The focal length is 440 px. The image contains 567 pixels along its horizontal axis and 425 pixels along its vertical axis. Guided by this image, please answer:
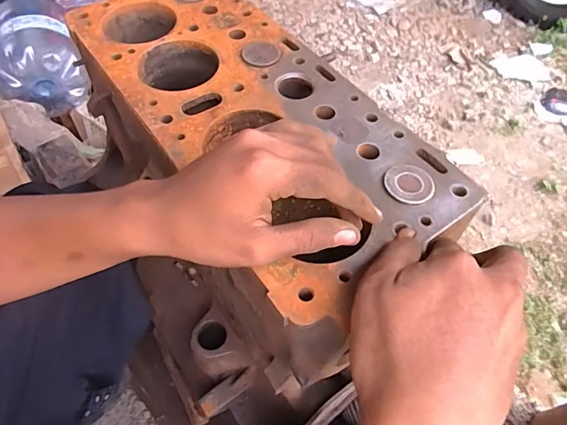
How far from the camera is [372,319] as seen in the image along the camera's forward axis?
240mm

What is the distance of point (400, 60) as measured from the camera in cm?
223.2

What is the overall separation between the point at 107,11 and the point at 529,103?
6.828 feet

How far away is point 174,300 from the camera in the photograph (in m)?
0.563

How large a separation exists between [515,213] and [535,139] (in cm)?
44.0

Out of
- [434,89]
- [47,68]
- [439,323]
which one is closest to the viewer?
[439,323]

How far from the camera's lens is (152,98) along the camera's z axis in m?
0.384

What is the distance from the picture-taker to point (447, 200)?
1.093ft

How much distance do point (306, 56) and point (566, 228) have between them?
1.535m

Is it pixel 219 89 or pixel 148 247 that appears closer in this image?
pixel 148 247

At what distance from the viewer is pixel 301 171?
0.263 metres

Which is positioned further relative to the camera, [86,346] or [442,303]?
[86,346]

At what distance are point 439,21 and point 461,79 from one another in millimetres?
498

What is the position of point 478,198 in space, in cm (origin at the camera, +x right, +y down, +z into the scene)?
(14.5, -1.1, 33.6)

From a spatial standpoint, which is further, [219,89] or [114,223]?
[219,89]

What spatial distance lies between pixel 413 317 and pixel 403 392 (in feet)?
0.121

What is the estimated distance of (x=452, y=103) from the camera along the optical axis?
2.061 m

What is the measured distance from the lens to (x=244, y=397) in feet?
1.617

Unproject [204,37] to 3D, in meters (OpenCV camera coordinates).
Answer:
(-0.081, -0.179, 0.438)

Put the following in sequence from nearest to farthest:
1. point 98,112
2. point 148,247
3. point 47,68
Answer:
point 148,247 < point 98,112 < point 47,68

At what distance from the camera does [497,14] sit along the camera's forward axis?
2.473 metres

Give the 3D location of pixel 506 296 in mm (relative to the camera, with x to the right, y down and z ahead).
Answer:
(116, 44, 238)

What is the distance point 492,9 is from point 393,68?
818mm
